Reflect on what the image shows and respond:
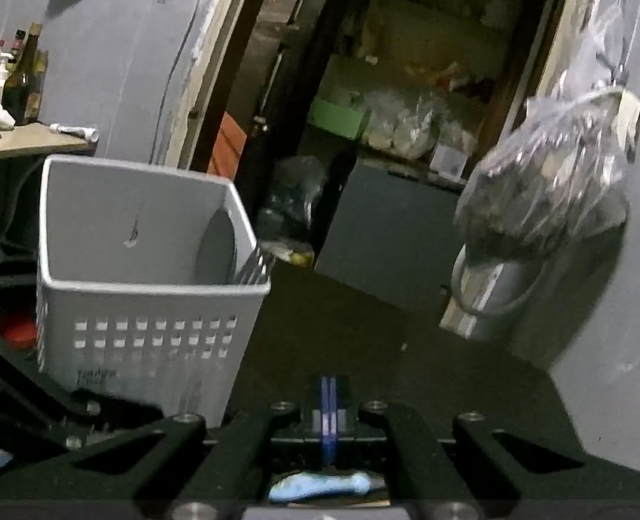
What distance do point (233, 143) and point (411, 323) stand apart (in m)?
1.29

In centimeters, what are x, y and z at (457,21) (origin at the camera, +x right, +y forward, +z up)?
(63.5, 180.6, 112.5)

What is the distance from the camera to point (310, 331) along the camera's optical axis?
1.627 feet

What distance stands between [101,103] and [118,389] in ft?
3.17

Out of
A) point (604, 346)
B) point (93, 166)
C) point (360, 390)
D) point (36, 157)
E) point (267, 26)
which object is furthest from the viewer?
point (267, 26)

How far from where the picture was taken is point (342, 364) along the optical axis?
0.45 metres

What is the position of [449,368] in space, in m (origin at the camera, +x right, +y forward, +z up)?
(0.159, 0.521, -0.133)

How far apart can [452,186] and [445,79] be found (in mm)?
931

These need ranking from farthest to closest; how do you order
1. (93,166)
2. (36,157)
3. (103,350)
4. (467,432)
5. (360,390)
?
(36,157)
(360,390)
(93,166)
(103,350)
(467,432)

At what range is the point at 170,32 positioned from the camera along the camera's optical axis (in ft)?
2.84

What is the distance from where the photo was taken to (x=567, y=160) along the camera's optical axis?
0.51 m

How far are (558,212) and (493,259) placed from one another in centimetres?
11.9

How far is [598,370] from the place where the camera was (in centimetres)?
47.6

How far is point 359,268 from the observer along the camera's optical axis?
1.31 m

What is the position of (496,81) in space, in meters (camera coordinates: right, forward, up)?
(0.810, 1.835, 0.836)

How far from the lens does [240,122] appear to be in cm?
165.4

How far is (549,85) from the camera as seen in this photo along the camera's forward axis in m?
0.75

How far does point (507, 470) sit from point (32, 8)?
141.5 centimetres

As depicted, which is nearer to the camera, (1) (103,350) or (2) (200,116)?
(1) (103,350)

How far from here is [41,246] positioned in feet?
0.53

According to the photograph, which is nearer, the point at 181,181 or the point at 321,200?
the point at 181,181

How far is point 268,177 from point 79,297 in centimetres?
164.2

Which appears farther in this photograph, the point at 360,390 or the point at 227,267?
the point at 360,390
